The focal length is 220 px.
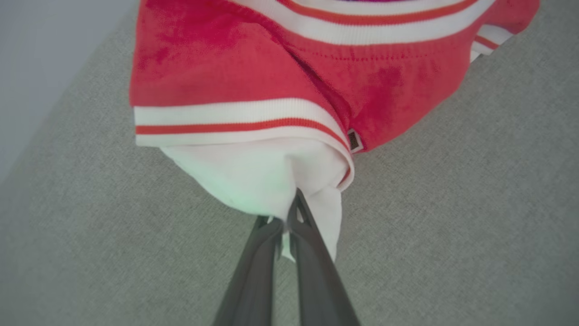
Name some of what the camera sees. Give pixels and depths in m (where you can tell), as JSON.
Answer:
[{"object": "garment", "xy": [253, 72]}, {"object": "small dark label", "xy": [355, 141], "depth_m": 0.125}]

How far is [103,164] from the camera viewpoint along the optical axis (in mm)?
175

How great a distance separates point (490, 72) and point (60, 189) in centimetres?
33.9

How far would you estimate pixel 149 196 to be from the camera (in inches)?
6.48

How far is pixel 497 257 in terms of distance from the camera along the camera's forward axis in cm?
13.9

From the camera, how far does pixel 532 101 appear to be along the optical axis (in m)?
0.139

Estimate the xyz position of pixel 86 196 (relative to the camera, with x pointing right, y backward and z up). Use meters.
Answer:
(-0.163, -0.174, -0.033)

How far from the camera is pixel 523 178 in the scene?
139mm

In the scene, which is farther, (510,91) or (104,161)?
(104,161)

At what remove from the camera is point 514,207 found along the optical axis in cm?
13.9

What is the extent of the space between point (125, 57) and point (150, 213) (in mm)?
133

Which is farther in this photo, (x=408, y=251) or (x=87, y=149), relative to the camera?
(x=87, y=149)

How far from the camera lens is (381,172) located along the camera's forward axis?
0.145 meters

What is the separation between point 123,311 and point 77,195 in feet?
0.324

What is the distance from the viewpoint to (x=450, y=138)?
0.142m

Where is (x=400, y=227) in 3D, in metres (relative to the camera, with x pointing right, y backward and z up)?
(0.072, -0.142, -0.046)

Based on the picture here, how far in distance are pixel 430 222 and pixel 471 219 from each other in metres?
0.027
